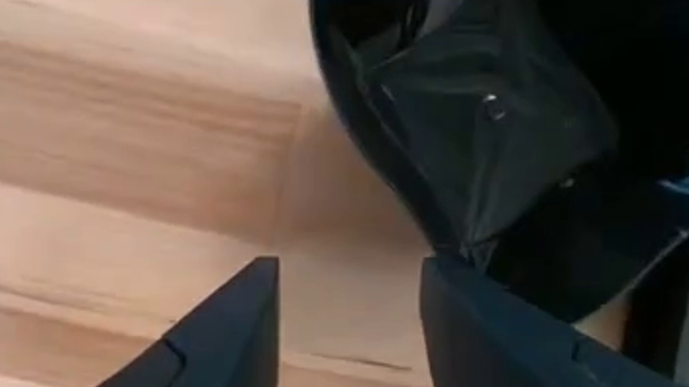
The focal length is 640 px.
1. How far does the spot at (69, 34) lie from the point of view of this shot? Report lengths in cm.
15.1 centimetres.
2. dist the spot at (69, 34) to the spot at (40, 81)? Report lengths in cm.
It comes to 1.4 centimetres.
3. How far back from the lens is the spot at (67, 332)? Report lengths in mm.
The spot at (67, 332) sits about 151 millimetres away.
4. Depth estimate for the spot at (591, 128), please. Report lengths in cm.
It's 17.0 centimetres away.
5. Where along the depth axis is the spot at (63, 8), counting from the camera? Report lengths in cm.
15.1 centimetres from the camera.
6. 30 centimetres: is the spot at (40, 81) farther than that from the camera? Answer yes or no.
No.
